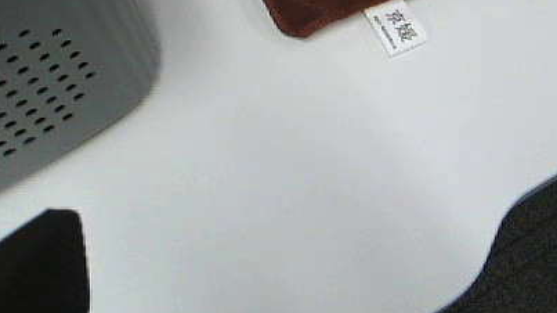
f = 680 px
Input: Any idea how wide the label is (millimetres)? No need to be exact.
Output: ~24 millimeters
Input: Which one's nearer, the grey perforated basket or the label?
Output: the grey perforated basket
Input: Kindly provide the distance between the label near (395, 24) and the grey perforated basket near (20, 50). Answer in millimetres. No need to be exact.
Output: ~204 millimeters
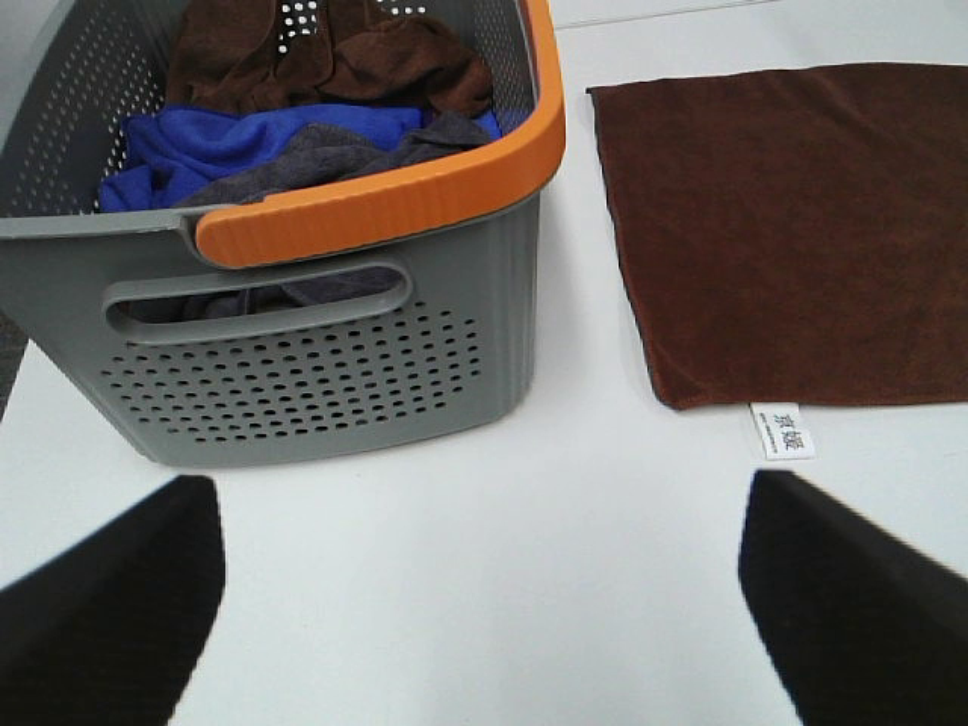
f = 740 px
Input: Which one's nearer, the grey perforated basket or the blue cloth near (183, 147)?
Output: the grey perforated basket
Input: Kindly provide the distance between the blue cloth near (183, 147) and the dark brown towel near (788, 204). Answer in millimetres. No need to be exact.
Output: ~403 millimeters
